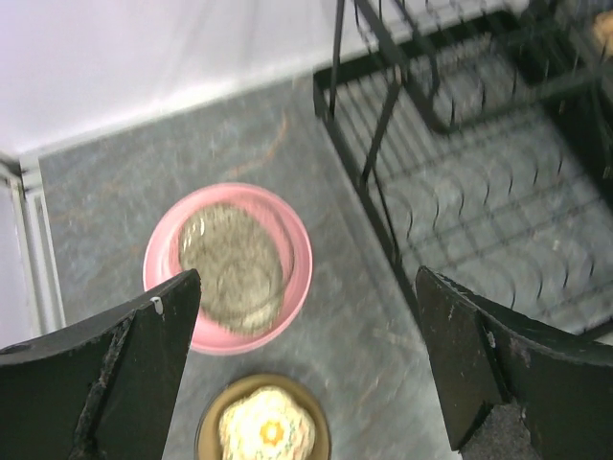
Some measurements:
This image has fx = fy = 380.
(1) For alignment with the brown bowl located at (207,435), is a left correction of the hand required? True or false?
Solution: True.
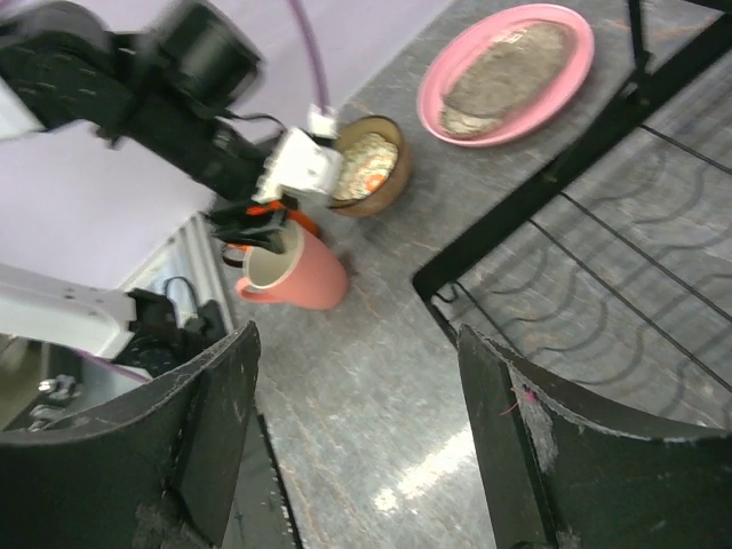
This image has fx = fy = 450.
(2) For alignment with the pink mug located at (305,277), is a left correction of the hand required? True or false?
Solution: True.
